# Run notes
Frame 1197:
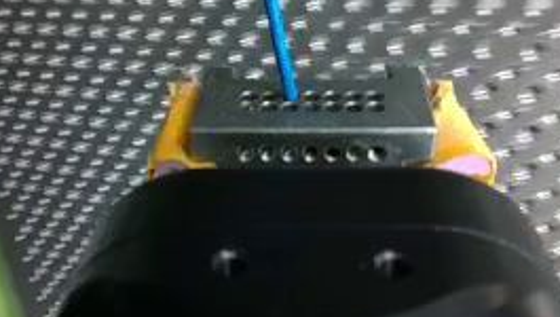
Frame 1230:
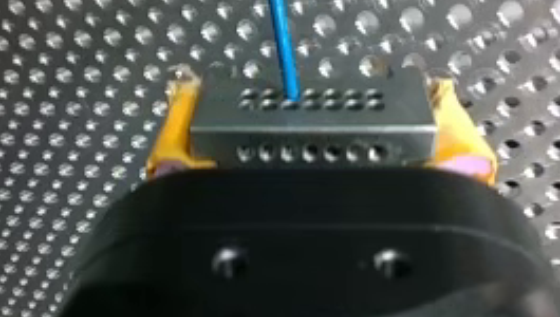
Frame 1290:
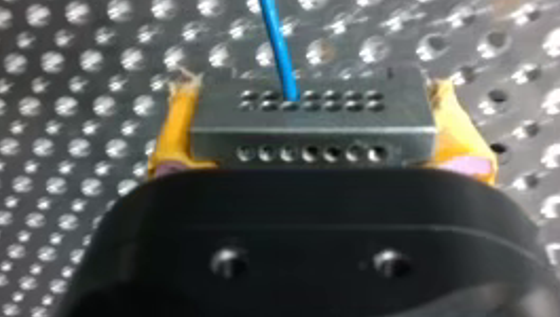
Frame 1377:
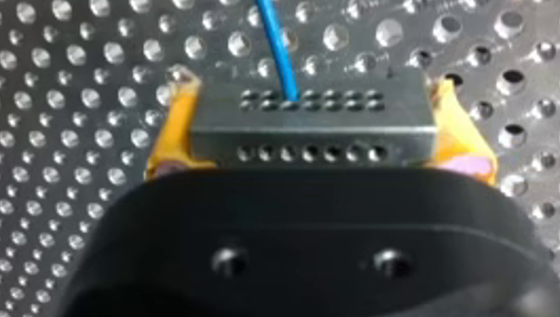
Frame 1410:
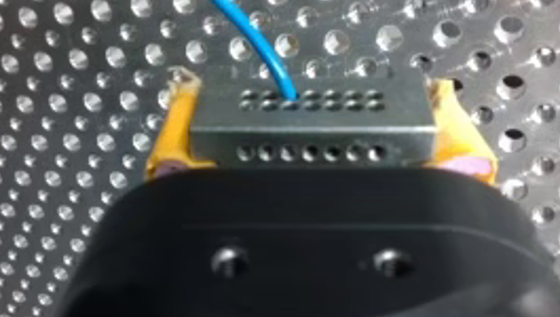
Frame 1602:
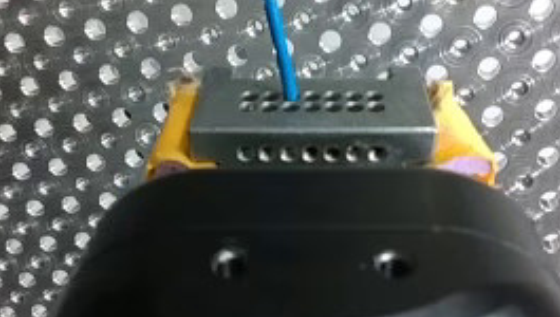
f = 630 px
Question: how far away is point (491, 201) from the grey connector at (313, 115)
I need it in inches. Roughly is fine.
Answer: ~2 inches

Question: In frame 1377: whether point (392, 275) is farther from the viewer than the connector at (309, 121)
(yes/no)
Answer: no

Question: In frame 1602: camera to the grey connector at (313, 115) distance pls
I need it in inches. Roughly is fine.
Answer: ~5 inches

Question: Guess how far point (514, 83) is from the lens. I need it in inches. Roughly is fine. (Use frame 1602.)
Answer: ~10 inches

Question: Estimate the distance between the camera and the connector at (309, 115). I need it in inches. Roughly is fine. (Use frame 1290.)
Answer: ~5 inches

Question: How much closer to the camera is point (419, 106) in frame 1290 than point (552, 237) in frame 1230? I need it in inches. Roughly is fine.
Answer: 6 inches

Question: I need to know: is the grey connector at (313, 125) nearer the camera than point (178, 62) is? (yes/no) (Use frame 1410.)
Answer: yes

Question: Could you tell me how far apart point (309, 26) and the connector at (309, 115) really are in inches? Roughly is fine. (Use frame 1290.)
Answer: ~4 inches

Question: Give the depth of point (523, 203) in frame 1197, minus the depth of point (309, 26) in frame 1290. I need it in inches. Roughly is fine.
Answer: 3 inches

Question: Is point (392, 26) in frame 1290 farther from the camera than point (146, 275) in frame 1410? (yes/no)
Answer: yes

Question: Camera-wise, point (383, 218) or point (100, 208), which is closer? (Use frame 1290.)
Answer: point (383, 218)

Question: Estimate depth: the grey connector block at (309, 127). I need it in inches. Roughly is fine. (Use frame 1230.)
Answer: ~5 inches

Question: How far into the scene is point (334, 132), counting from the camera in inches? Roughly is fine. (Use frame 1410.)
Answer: ~5 inches

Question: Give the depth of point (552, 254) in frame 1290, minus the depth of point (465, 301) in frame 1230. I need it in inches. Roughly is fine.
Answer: 6 inches

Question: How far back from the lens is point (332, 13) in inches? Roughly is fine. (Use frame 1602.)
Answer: ~10 inches

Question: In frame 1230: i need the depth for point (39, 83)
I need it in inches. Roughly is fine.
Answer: ~15 inches

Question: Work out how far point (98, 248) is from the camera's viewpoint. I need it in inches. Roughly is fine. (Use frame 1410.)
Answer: ~3 inches

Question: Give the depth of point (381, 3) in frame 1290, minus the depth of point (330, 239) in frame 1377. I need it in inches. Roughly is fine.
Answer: 5 inches

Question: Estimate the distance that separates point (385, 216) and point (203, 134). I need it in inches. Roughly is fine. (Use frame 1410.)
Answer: ~2 inches

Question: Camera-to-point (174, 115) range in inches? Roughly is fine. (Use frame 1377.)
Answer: ~5 inches

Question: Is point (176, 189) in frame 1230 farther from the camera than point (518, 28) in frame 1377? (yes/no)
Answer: no

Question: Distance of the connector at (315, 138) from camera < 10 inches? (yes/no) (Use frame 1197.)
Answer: yes

